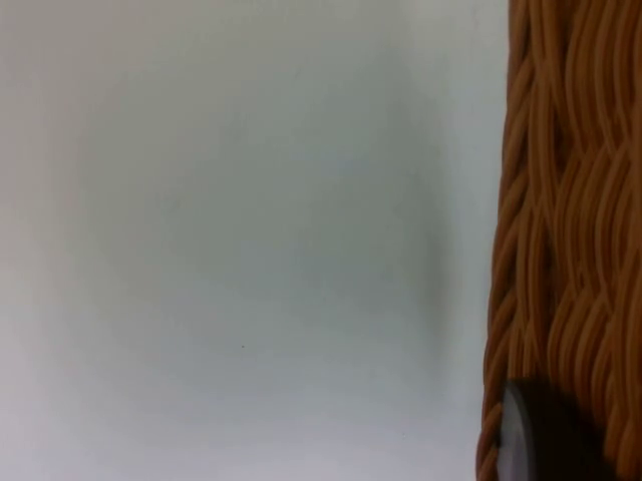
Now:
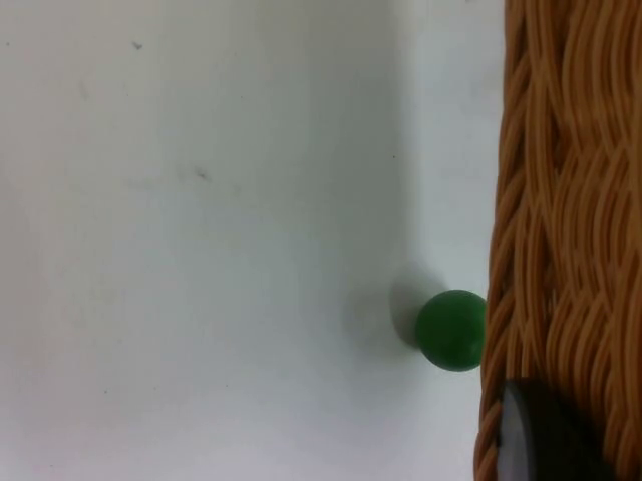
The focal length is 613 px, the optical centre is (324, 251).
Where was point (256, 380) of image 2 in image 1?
hidden
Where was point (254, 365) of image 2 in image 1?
hidden
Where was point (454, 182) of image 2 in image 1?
out of view
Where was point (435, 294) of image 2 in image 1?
out of view
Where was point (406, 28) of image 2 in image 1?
out of view
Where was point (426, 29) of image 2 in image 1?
out of view
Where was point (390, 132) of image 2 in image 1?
out of view
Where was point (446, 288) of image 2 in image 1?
out of view
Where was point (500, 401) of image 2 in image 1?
on the gripper
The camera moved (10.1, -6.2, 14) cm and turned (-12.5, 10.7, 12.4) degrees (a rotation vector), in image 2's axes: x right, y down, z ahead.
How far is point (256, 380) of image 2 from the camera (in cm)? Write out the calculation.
Same point in image 1: hidden, so can't triangulate
Depth by eye ≈ 29.6 cm
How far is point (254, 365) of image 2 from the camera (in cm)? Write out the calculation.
Same point in image 1: hidden, so can't triangulate
Depth by eye ≈ 29.5 cm
